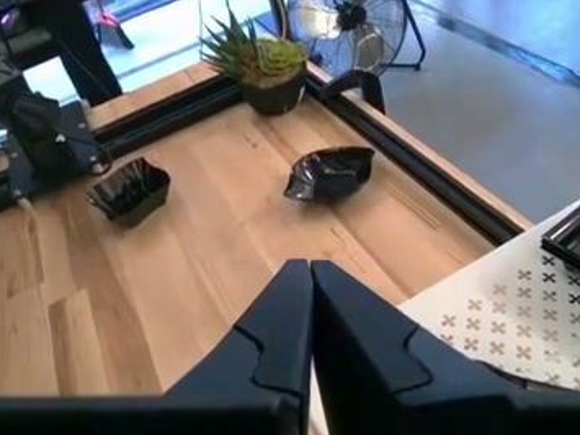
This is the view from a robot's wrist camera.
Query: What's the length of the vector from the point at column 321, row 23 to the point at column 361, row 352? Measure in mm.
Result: Around 2253 millimeters.
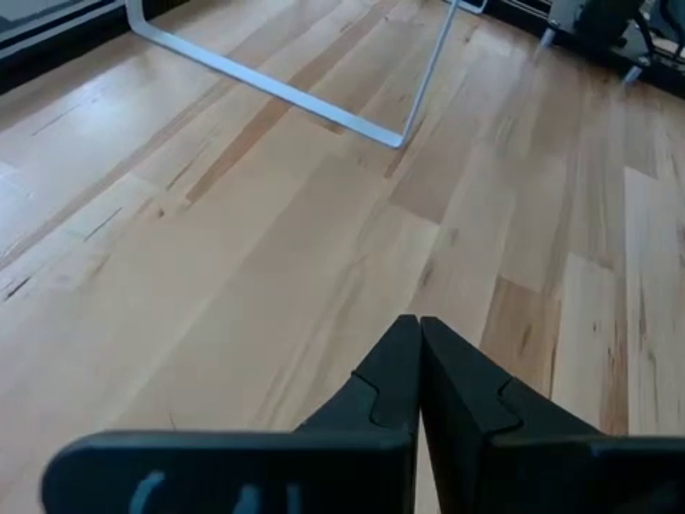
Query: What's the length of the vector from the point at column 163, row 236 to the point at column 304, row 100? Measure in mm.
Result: Around 160 millimeters.
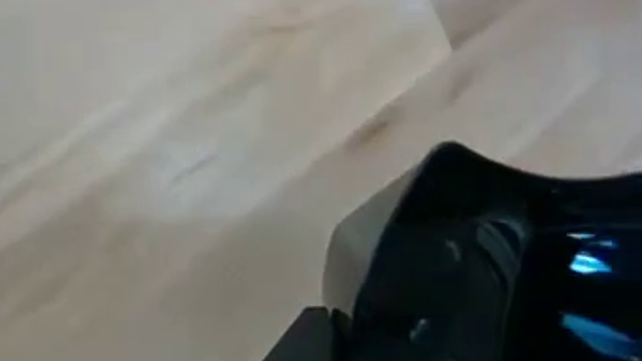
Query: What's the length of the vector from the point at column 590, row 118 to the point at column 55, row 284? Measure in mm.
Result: Around 208 millimeters.
